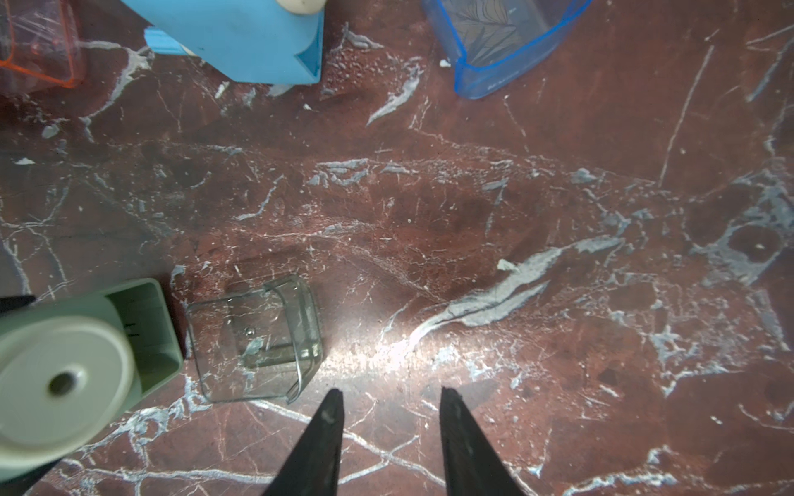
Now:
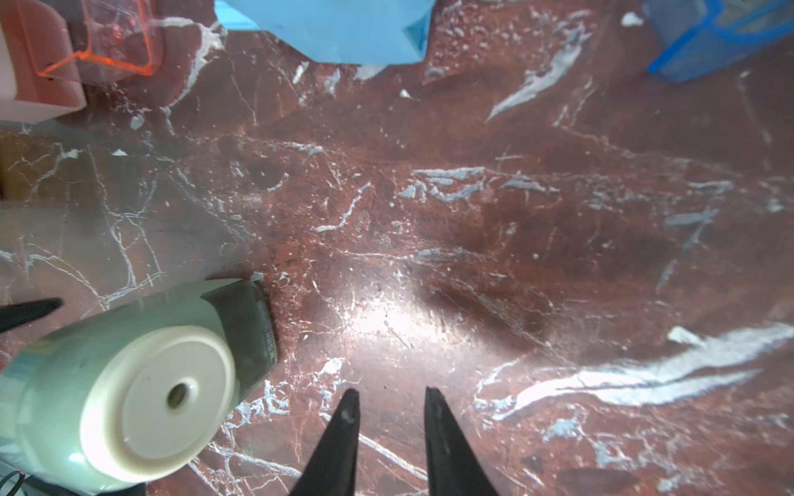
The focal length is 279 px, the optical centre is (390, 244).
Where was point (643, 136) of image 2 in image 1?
[462, 133]
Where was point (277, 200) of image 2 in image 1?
[200, 196]
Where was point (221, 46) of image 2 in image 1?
[148, 67]
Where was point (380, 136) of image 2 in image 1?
[289, 138]
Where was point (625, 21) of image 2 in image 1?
[441, 64]
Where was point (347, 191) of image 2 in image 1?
[264, 183]
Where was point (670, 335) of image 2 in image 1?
[498, 266]
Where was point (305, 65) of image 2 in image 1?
[226, 84]
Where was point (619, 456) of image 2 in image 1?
[484, 368]
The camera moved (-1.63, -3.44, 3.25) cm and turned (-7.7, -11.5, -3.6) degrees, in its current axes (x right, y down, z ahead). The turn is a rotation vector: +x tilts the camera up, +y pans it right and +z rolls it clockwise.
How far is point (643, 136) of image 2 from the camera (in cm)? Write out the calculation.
Same point in image 1: (462, 133)
Lens distortion: small, but non-square pixels can throw off triangulation
Depth by eye ~ 9.2 cm
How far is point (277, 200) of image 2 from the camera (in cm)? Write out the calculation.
Same point in image 1: (200, 196)
Lens distortion: small
Without the rotation = (200, 196) rotated by (7.7, 11.5, 3.6) degrees = (272, 154)
Parallax in y = 154 - 200 = -46 px
Pixels from centre = 154 - 244 = -90 px
Depth = (focal length * move down - pixels from centre * move ahead) / parallax = (279 * (-3.44) - (-90) * 3.25) / (-46) = (-959.76 - (-292.5)) / (-46) = -667.26 / (-46) = 14.5 cm
